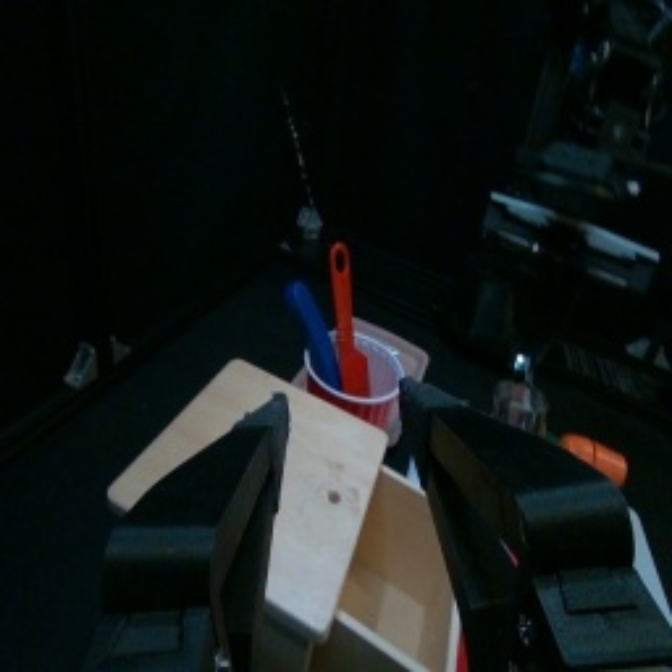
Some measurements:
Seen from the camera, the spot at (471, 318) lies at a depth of 0.661 meters.
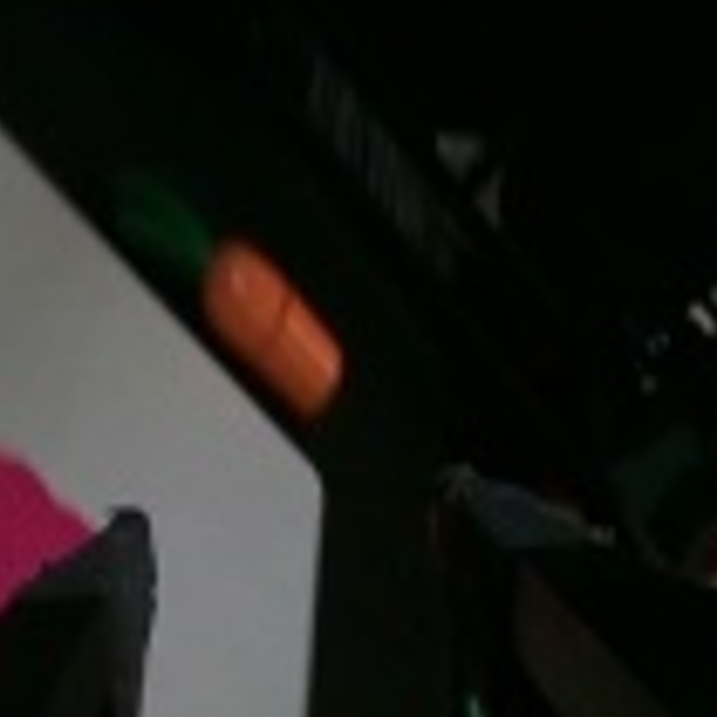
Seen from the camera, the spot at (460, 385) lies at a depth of 0.703 meters.
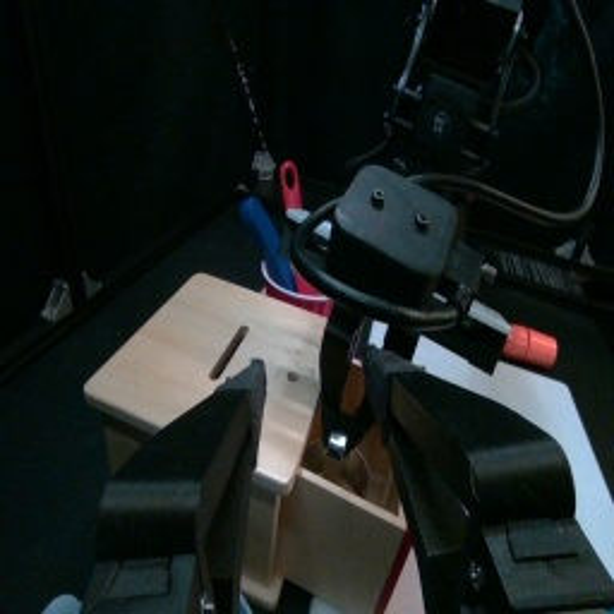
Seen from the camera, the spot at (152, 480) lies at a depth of 0.074 meters.
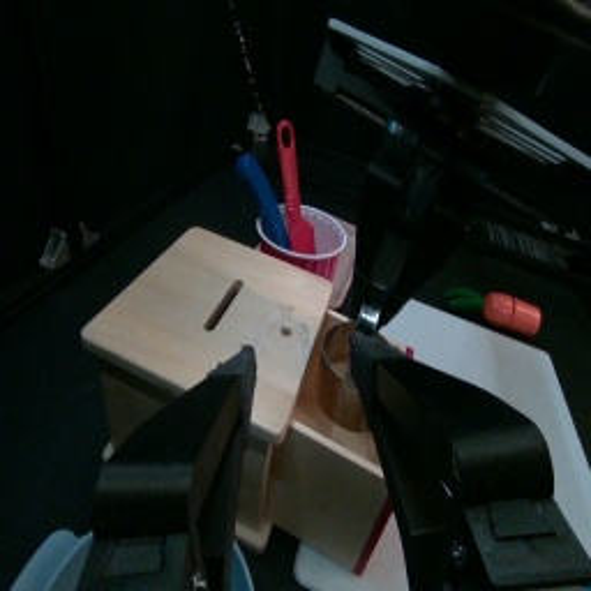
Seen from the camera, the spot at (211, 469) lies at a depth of 0.085 meters.
